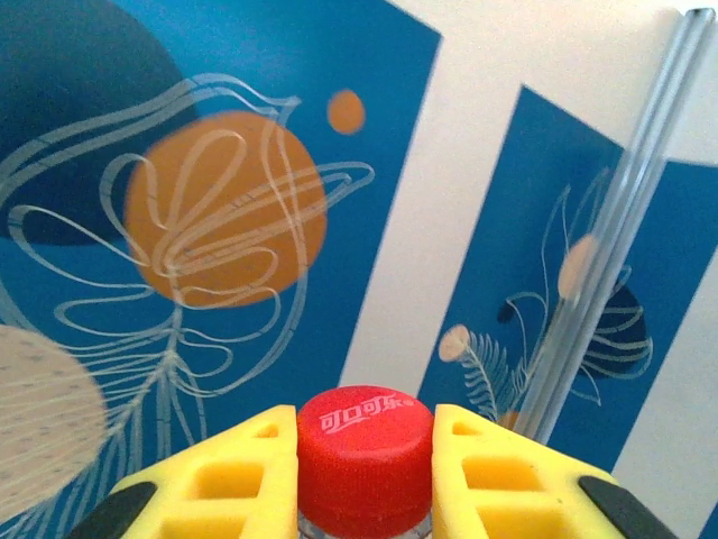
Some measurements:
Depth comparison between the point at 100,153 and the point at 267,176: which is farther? the point at 267,176
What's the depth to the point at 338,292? 17.0 in
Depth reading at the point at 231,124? 12.9 in
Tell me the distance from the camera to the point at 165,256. 13.1 in
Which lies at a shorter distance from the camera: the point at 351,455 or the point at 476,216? the point at 351,455
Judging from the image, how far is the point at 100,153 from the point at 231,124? 3.6 in
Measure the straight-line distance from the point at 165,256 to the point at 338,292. 6.4 in
